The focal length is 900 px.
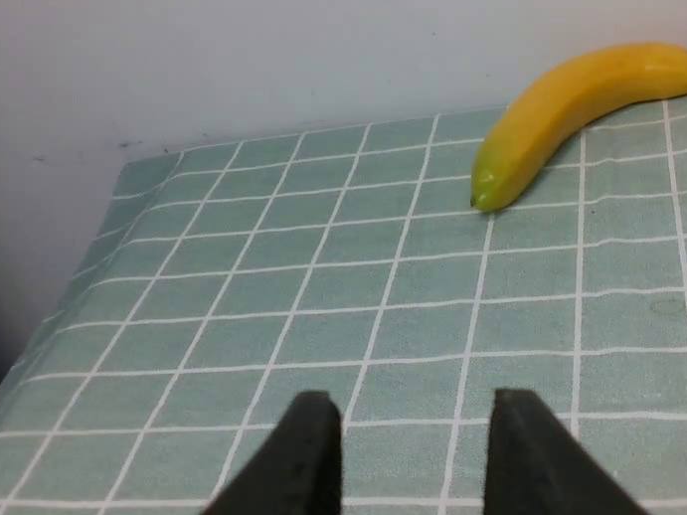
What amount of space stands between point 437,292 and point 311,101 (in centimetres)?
23.1

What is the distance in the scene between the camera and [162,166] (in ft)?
2.11

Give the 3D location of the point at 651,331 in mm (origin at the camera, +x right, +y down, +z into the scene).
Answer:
(131, 32, 376)

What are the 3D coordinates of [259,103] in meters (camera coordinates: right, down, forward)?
(-0.058, -0.107, 0.627)

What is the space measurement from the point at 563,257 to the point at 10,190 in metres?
0.46

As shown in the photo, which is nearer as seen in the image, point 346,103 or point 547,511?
point 547,511

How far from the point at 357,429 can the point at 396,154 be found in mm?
239

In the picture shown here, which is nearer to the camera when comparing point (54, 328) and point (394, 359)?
point (394, 359)

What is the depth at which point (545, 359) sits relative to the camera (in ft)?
1.24

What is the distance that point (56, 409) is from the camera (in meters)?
0.44

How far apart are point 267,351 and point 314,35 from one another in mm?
246

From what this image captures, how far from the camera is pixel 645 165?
48.3 cm

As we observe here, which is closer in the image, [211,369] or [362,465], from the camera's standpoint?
[362,465]

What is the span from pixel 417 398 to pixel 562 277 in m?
0.10

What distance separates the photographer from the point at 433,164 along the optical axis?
0.54 meters

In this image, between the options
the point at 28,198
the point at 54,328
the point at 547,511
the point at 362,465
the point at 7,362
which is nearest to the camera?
the point at 547,511

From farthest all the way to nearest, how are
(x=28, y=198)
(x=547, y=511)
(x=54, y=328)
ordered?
(x=28, y=198)
(x=54, y=328)
(x=547, y=511)

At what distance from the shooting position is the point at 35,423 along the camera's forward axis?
1.424 feet

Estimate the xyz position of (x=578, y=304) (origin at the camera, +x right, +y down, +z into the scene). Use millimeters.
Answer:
(107, 22, 403)

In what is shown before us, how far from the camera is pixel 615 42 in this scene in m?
0.55

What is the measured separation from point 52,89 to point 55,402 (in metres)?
0.29

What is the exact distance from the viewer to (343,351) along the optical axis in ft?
1.37

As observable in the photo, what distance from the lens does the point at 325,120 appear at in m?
0.63
